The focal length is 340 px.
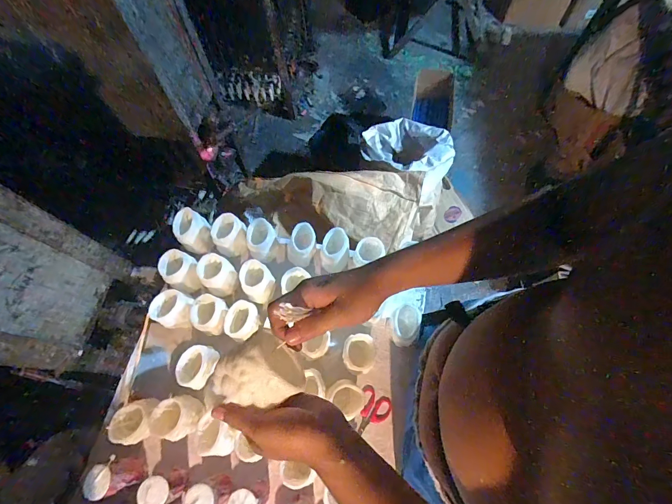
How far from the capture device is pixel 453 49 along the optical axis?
203.9cm

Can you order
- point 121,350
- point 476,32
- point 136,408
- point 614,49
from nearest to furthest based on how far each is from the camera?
point 136,408 → point 121,350 → point 614,49 → point 476,32

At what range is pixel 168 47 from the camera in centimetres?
83.6

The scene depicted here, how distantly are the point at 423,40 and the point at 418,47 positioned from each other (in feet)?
0.23

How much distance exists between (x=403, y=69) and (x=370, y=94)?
0.30 m

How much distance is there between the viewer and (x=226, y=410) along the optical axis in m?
0.36

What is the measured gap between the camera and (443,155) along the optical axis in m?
1.10

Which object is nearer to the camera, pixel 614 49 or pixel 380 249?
pixel 380 249

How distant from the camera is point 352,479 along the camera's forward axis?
320 mm

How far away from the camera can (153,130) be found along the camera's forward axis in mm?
1006

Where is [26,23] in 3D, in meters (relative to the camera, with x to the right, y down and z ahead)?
(-0.679, -0.500, 0.740)

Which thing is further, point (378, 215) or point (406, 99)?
point (406, 99)

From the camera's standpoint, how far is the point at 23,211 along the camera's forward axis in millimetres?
543

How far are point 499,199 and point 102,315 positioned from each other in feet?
5.68

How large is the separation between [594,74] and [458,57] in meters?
0.70

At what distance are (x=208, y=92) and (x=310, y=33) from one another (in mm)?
936

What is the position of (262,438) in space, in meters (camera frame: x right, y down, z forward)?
(-0.073, 0.184, 0.334)

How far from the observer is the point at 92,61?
0.81 metres

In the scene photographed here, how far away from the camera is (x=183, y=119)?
0.97 metres

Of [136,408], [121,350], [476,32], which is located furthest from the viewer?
[476,32]

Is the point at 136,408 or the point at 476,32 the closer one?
the point at 136,408

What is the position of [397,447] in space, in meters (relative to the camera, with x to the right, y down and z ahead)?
(0.117, 0.375, 0.649)

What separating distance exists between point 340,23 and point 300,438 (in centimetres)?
225.9
